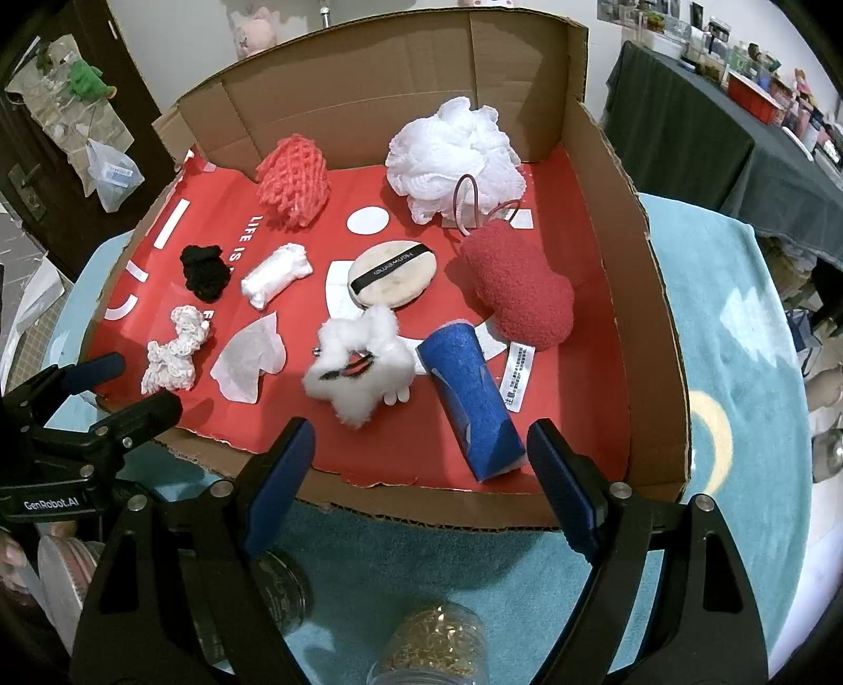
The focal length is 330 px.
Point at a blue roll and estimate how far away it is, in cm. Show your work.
Position in the image: (472, 401)
Endpoints: (445, 411), (498, 389)
Apparent size = sqrt((498 - 445)^2 + (411 - 389)^2) = 57 px
Actual size ≈ 2.7 cm
Distance = focal length * actual size / apparent size = 330 * 2.7 / 57 = 15.6 cm
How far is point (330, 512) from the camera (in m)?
0.14
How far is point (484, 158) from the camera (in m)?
0.17
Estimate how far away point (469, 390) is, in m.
0.14
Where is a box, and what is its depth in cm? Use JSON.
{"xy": [659, 327], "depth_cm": 9.3}
